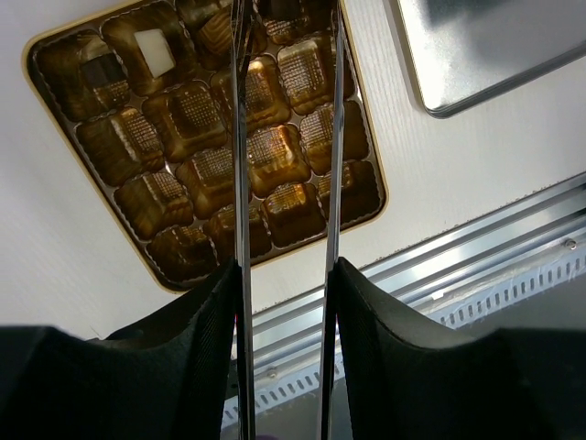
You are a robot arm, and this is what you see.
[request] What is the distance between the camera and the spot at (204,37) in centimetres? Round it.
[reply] 21
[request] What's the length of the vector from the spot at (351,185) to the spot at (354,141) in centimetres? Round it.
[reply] 4
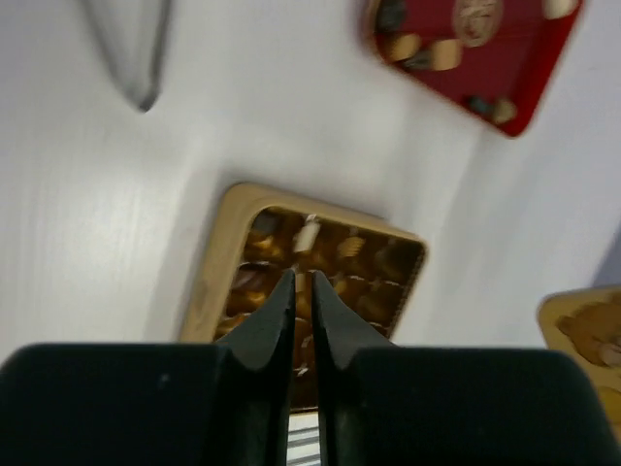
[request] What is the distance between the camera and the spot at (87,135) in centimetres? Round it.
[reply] 22
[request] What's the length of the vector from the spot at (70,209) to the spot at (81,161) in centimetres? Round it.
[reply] 3
